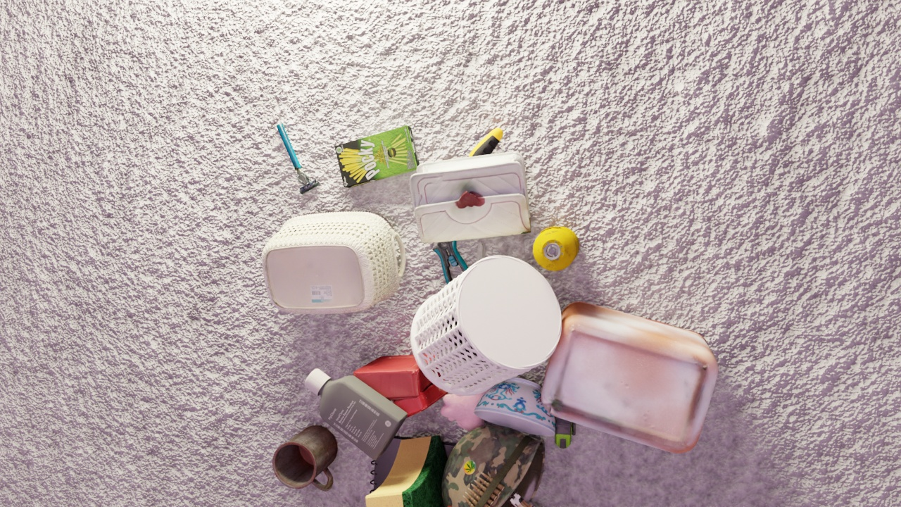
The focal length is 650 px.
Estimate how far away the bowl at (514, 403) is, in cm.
113.2
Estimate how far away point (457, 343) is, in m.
1.150
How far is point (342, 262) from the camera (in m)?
1.113
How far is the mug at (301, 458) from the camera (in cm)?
124.3
